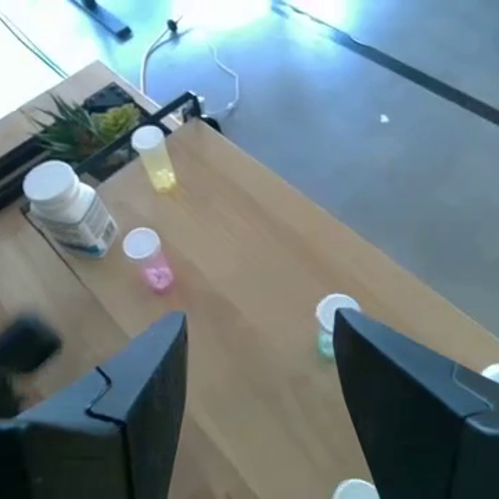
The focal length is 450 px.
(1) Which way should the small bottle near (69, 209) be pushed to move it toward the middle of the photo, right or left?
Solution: Right
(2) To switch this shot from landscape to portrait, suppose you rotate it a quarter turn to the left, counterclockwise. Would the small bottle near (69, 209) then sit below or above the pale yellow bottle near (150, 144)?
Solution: Below
